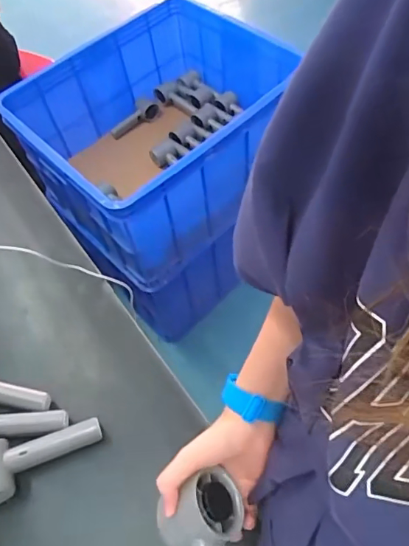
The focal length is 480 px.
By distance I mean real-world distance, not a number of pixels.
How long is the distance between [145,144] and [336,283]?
117.9cm

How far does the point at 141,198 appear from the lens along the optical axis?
86.6cm

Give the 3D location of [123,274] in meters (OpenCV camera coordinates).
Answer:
(-0.191, -0.003, 1.129)

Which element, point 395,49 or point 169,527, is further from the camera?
point 169,527

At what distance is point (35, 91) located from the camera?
1.04 metres

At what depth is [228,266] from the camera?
1.27 meters

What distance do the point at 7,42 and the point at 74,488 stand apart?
3.585 feet

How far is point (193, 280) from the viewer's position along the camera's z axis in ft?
4.11

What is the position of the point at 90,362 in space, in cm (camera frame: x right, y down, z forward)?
(-15.9, 12.0, 67.8)

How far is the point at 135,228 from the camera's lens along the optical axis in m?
0.93

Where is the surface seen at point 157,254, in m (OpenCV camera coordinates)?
(-0.103, -0.046, 1.038)

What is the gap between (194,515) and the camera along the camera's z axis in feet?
1.39

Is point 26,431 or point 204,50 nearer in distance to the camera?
point 26,431

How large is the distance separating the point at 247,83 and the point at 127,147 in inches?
14.80

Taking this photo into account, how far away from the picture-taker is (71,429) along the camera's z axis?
0.58 metres

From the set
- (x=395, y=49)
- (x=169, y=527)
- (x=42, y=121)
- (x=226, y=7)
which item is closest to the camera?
(x=395, y=49)

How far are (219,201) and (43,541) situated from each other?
29.43 inches

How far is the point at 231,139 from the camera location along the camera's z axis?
38.91 inches

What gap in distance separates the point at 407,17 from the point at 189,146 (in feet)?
3.69

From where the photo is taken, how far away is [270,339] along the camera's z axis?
16.79 inches

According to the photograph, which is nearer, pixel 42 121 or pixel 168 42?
pixel 42 121

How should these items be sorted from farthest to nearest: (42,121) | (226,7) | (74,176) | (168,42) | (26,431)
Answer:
(226,7) → (168,42) → (42,121) → (74,176) → (26,431)

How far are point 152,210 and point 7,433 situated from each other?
0.48 metres
